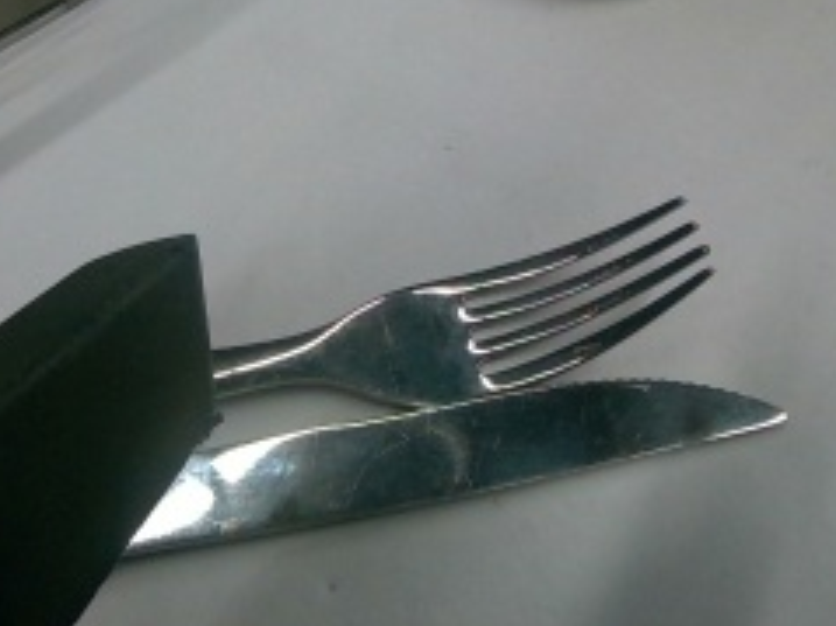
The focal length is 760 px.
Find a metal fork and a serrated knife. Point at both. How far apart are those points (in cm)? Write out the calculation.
Metal fork: pixel (418, 351), depth ≈ 13.2 cm
Serrated knife: pixel (355, 470), depth ≈ 11.9 cm
Gap in the image plane ≈ 1.8 cm
Depth gap = 13.2 - 11.9 = 1.3 cm
Distance = sqrt(gap in the image plane^2 + depth gap^2) = sqrt(1.8^2 + 1.3^2) = 2.2 cm
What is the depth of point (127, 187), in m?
0.150
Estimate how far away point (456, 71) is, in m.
0.175
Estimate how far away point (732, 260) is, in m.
0.150
